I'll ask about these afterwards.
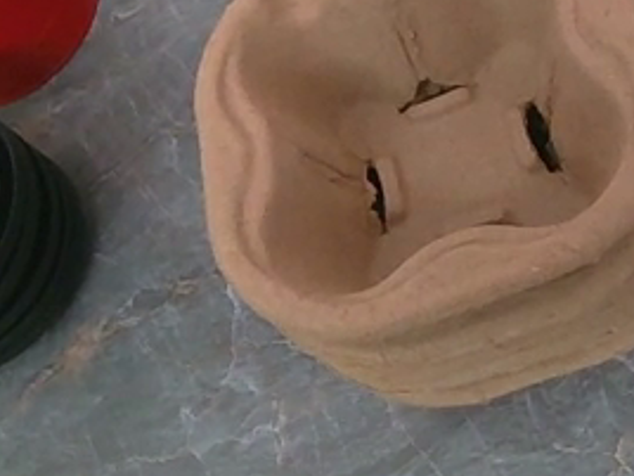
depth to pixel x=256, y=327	0.324 m
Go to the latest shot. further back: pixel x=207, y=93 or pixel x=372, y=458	Pixel x=372, y=458
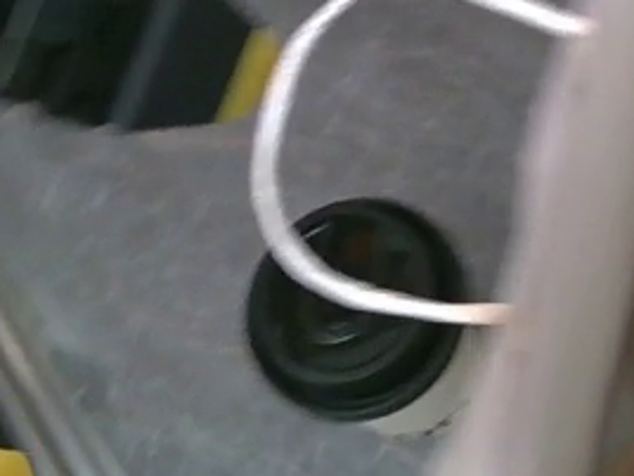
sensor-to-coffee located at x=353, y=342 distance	0.344 m
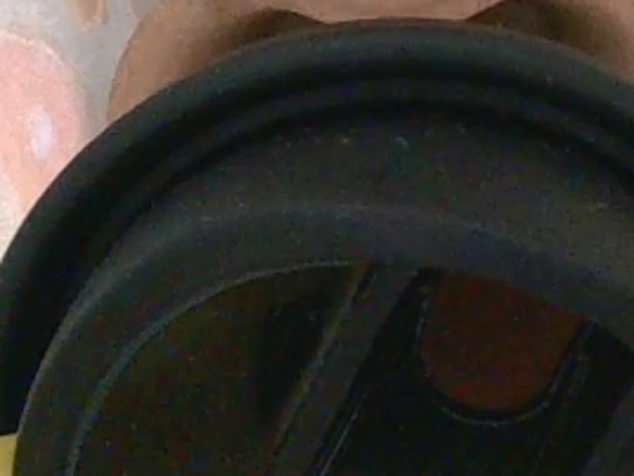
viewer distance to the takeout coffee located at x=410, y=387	0.078 m
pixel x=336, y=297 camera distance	0.073 m
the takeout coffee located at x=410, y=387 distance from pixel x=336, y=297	0.011 m
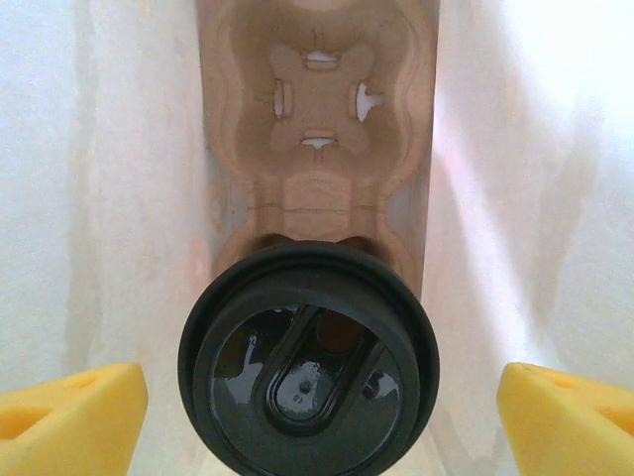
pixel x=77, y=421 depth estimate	0.069 m
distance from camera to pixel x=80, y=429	0.069 m
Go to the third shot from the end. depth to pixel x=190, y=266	0.529 m
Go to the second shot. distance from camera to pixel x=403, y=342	0.337 m
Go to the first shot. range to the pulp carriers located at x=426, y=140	0.244 m
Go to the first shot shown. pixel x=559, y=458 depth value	0.272 m
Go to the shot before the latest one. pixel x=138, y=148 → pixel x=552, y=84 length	0.037 m
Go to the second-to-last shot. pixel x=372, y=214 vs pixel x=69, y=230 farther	Pixel x=69, y=230
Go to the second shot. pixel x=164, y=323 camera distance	0.521 m
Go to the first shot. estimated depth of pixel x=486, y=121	0.238 m
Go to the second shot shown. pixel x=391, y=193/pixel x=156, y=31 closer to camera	Pixel x=156, y=31
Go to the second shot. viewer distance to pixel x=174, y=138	0.569 m
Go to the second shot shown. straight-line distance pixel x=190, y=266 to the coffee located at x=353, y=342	0.204 m
